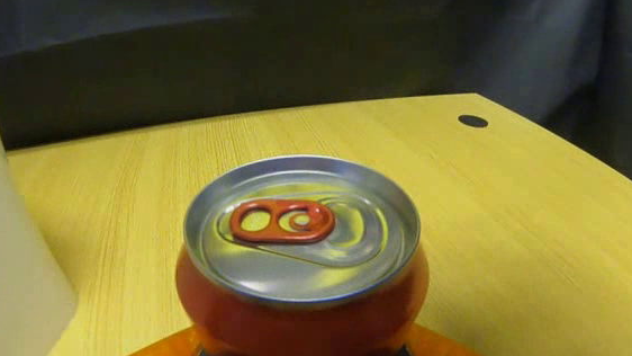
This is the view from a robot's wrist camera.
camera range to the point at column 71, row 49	13.6 inches
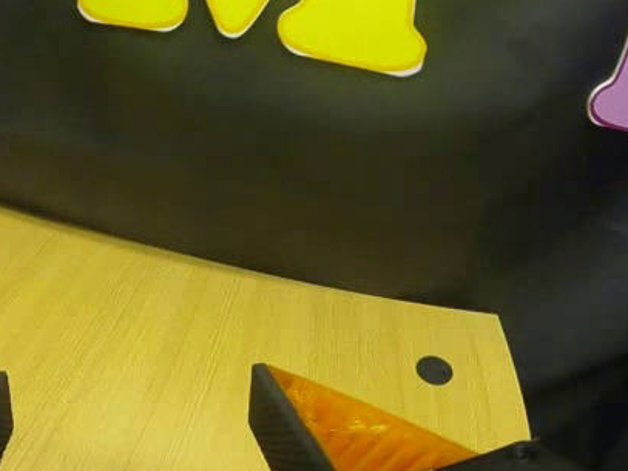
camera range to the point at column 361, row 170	21.2 inches
